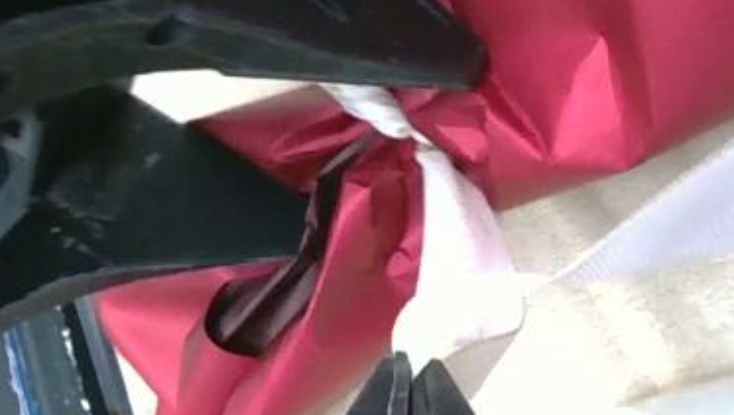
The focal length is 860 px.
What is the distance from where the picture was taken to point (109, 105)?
0.26 m

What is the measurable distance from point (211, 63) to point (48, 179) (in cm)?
10.4

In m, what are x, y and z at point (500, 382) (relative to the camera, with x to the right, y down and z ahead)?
(0.041, 0.053, 0.261)

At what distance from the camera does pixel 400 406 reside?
123 millimetres

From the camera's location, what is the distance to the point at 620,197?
0.23 metres

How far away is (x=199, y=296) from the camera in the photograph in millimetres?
284

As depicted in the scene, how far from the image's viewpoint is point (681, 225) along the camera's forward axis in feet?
0.67

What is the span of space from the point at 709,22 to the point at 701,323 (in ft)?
0.29

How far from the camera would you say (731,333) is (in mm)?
206

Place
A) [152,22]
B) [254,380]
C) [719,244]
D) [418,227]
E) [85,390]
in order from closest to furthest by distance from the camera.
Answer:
[152,22] < [719,244] < [418,227] < [254,380] < [85,390]

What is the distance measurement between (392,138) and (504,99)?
0.165 ft

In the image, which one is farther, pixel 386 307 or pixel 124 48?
pixel 386 307

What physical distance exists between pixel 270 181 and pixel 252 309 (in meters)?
0.04

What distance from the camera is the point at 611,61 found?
173 millimetres

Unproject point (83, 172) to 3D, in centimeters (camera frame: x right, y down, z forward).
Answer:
(-8.3, -1.1, 25.7)

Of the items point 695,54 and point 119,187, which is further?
point 119,187

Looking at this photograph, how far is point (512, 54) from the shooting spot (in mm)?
193

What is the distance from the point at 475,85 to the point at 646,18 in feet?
0.16

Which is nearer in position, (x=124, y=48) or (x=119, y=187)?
(x=124, y=48)

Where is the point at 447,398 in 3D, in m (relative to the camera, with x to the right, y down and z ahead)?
(0.011, 0.026, 0.117)

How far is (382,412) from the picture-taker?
111 mm

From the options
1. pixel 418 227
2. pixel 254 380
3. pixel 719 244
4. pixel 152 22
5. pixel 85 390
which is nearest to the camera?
pixel 152 22

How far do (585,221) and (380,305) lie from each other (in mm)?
67
